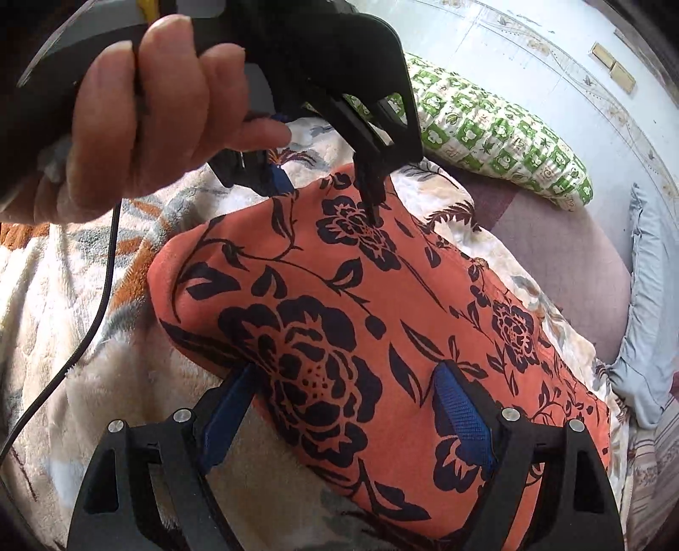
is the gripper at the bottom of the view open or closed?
it's open, with its two jaws spread apart.
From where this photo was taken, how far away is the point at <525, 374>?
~18 cm
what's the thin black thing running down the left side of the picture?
a black cable
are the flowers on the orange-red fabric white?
no, they're black
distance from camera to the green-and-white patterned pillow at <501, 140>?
~32 cm
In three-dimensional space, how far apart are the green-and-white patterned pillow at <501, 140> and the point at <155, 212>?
~46 cm
